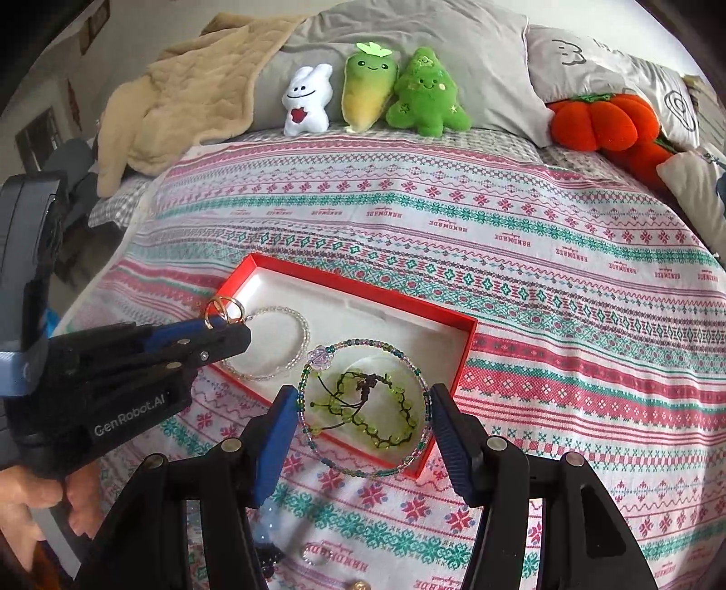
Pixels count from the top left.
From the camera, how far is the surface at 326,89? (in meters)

0.454 m

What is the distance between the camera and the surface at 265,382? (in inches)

6.6 in

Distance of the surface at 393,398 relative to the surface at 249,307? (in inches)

5.2 in

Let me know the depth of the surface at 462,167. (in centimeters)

30.8 cm

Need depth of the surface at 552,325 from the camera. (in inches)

7.8 in

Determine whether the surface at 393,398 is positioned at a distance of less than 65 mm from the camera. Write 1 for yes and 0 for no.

0

